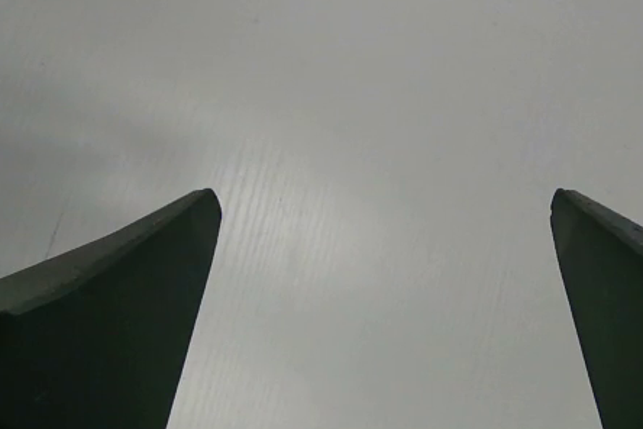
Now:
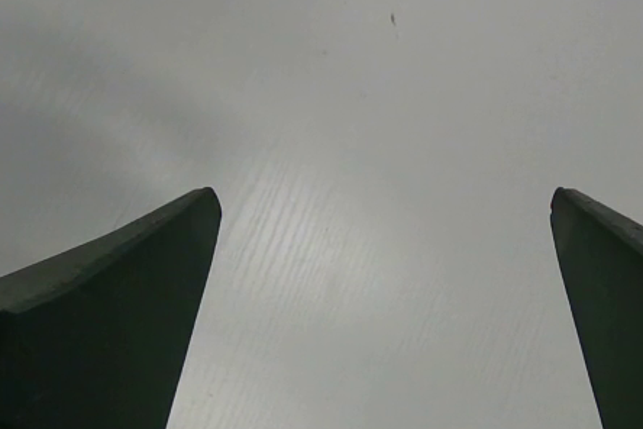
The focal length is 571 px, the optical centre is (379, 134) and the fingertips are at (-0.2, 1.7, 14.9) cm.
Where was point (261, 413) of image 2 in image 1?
[236, 390]
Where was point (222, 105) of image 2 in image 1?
[155, 85]
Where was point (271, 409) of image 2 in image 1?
[246, 384]
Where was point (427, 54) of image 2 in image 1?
[365, 14]
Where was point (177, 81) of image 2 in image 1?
[103, 68]
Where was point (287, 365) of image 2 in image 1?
[257, 340]
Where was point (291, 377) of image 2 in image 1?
[263, 351]
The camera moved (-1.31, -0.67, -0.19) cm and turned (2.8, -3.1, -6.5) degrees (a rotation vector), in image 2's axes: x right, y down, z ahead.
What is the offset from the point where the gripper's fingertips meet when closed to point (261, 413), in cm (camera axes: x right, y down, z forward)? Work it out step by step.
Same point in image 1: (236, 390)
Lens distortion: small
Corrected for the turn = (236, 390) rotated by (-2.8, 3.1, 6.5) degrees = (236, 404)
Parallax in x = 236 - 261 = -25 px
Pixels from centre = 236 - 379 = -143 px
Depth = (focal length * move right - pixels from centre * move ahead) / parallax = (571 * (-1.31) - (-143) * (-0.19)) / (-25) = (-748.01 - 27.17) / (-25) = -775.18 / (-25) = 31.0 cm
Right of the camera = (x - centre x) * depth / focal length = (261 - 379) * 31.0 / 571 = -6.4 cm
Down from the camera = (y - centre y) * depth / focal length = (413 - 134) * 31.0 / 571 = 15.1 cm
Offset = (right, down, depth) - fingertips = (-6.4, 15.1, 31.0) - (-0.2, 1.7, 14.9) = (-6.2, 13.4, 16.1) cm
Between the fingers? no
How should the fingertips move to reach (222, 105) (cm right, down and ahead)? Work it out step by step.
Same point in image 1: (155, 85)
Lens distortion: small
Corrected for the turn = (155, 85) rotated by (-2.8, 3.1, 6.5) degrees = (196, 91)
Parallax in x = 196 - 222 = -26 px
Pixels from centre = 196 - 379 = -183 px
Depth = (focal length * move right - pixels from centre * move ahead) / parallax = (571 * (-1.31) - (-183) * (-0.19)) / (-26) = (-748.01 - 34.77) / (-26) = -782.78 / (-26) = 30.1 cm
Right of the camera = (x - centre x) * depth / focal length = (222 - 379) * 30.1 / 571 = -8.3 cm
Down from the camera = (y - centre y) * depth / focal length = (105 - 134) * 30.1 / 571 = -1.5 cm
Offset = (right, down, depth) - fingertips = (-8.3, -1.5, 30.1) - (-0.2, 1.7, 14.9) = (-8.1, -3.2, 15.2) cm
Between the fingers? no
